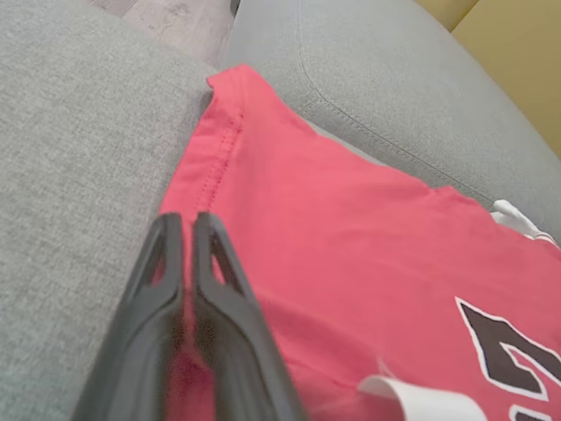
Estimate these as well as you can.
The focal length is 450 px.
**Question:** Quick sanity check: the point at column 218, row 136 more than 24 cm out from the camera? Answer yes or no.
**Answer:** no

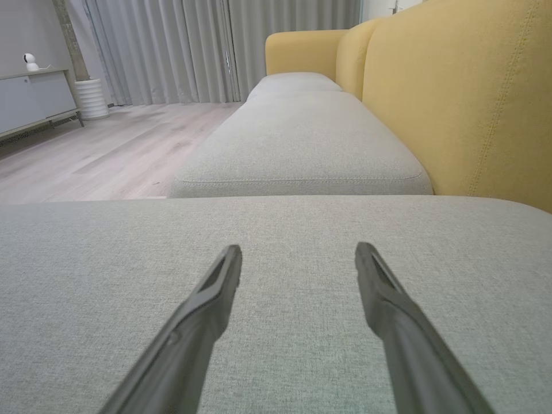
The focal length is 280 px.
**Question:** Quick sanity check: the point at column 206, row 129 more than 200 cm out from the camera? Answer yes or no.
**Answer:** yes

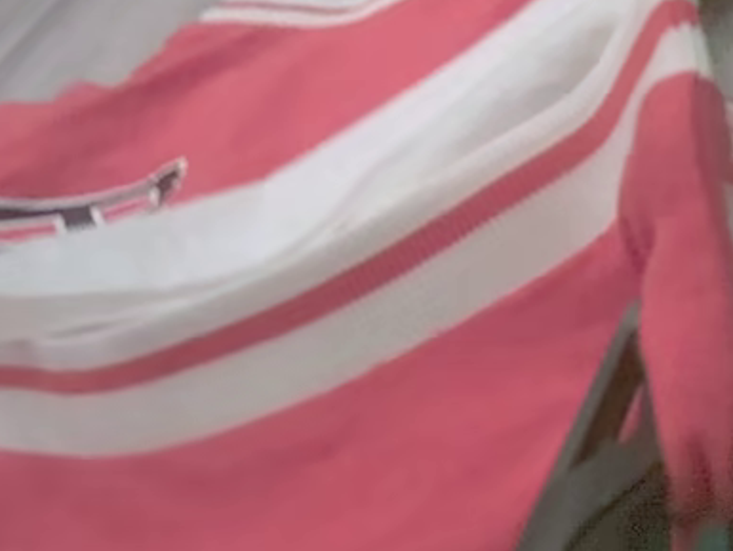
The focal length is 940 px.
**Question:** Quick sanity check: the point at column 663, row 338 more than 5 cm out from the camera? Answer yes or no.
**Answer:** yes

